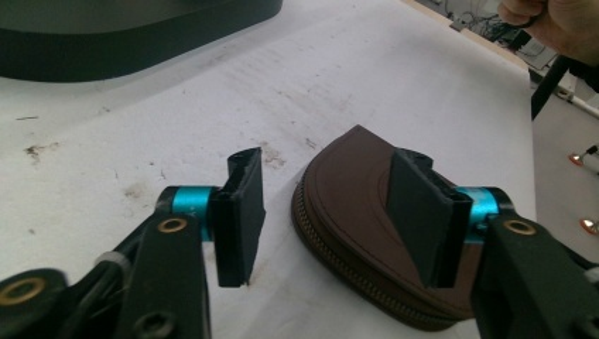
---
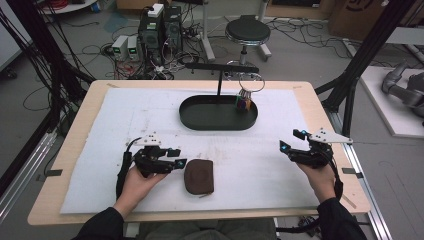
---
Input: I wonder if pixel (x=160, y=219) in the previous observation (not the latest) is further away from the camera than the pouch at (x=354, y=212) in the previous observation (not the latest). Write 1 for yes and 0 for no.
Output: 0
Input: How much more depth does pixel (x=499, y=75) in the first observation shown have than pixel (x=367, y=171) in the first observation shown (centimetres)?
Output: 22.5 cm
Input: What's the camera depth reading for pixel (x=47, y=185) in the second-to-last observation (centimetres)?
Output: 13.6 cm
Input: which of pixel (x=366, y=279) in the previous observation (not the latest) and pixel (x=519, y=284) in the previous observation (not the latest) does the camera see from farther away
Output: pixel (x=366, y=279) in the previous observation (not the latest)
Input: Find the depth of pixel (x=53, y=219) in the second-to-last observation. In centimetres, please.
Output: 12.8 cm
